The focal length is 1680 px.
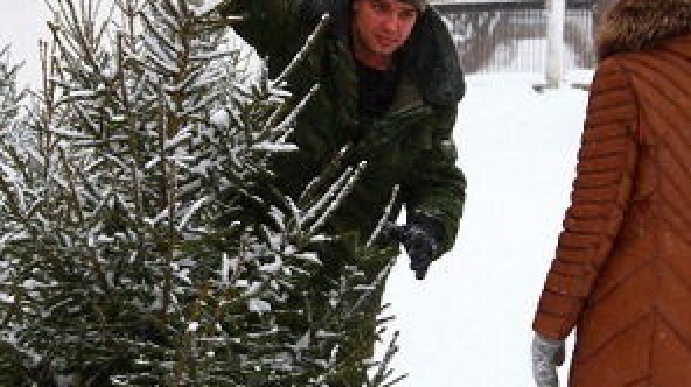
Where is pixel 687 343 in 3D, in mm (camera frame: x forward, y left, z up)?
(4154, -839, -370)

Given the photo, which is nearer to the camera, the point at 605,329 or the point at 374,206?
the point at 605,329

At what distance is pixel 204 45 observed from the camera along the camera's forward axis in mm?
4496

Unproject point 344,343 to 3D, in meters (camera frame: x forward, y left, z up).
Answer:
(4.61, 0.00, -0.41)

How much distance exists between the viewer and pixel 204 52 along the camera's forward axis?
176 inches

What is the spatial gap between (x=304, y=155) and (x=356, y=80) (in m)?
0.28

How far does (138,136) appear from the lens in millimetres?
4480

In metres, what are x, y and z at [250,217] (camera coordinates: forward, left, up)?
(4.76, 0.27, -0.07)

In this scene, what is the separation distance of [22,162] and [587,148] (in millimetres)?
1662

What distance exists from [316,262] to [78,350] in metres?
0.68

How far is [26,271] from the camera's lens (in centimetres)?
450

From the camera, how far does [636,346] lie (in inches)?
164

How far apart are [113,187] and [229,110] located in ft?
1.42

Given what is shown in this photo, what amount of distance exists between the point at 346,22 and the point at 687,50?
114 centimetres

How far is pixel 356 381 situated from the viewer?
4.58 metres

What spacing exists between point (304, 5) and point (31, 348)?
4.32ft

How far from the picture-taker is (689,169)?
418 cm

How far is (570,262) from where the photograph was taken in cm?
421

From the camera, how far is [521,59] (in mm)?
35136
